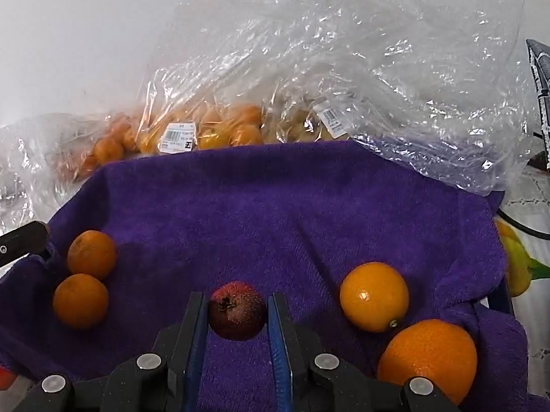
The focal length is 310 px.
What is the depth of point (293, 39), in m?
0.278
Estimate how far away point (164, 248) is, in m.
0.234
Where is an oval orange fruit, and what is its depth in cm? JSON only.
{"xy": [436, 350], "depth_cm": 8.9}
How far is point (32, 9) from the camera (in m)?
0.369
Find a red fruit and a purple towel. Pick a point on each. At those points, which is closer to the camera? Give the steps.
Red fruit: at (238, 311), depth ≈ 11.1 cm
Purple towel: at (286, 218), depth ≈ 21.7 cm
Comparison: 11.1 < 21.7
Closer to the camera: red fruit
